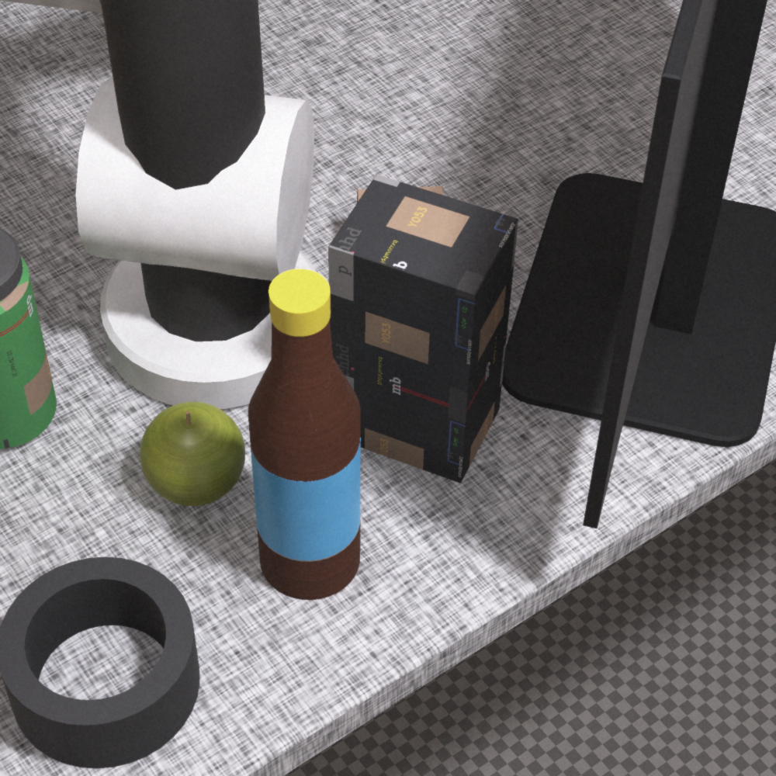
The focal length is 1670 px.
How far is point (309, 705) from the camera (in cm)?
93.3
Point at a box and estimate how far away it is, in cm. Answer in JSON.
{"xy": [422, 321], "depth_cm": 93.8}
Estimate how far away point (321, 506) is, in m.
0.91
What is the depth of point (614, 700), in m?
1.77
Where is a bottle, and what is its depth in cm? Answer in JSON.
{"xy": [305, 448], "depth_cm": 87.0}
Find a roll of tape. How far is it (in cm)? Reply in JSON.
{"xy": [80, 610], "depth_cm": 94.6}
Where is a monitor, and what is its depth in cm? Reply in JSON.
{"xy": [687, 329], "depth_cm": 110.1}
